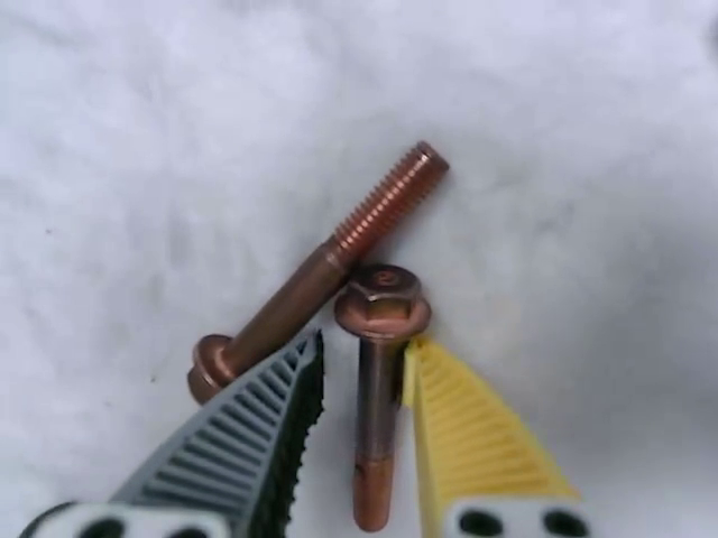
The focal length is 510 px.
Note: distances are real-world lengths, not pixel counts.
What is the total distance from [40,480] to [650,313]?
0.547 ft

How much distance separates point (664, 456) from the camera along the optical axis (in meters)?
0.13

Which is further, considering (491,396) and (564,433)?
(564,433)

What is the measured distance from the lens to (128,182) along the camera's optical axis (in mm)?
111

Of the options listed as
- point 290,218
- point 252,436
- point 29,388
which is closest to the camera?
point 252,436

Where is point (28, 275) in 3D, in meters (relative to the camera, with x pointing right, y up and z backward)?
(-0.079, -0.002, -0.121)

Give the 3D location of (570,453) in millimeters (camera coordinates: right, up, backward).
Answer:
(53, -46, -127)

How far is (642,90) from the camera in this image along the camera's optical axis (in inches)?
3.83

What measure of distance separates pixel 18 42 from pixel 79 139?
0.071 feet

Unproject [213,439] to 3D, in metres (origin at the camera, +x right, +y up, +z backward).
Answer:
(-0.026, -0.030, -0.089)

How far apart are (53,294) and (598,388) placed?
0.13m

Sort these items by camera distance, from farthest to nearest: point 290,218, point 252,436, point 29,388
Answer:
point 29,388, point 290,218, point 252,436

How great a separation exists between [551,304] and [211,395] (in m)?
0.08

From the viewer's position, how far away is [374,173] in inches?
4.21

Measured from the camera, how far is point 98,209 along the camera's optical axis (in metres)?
0.11

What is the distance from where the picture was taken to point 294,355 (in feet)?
0.36

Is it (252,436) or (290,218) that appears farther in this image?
(290,218)

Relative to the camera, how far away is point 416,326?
10.2 cm

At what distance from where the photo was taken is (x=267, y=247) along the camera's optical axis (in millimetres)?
114

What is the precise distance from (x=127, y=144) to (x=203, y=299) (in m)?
0.04

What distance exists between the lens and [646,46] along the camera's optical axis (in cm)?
9.5

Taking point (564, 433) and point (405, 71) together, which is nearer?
point (405, 71)

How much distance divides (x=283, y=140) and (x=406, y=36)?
0.03 m
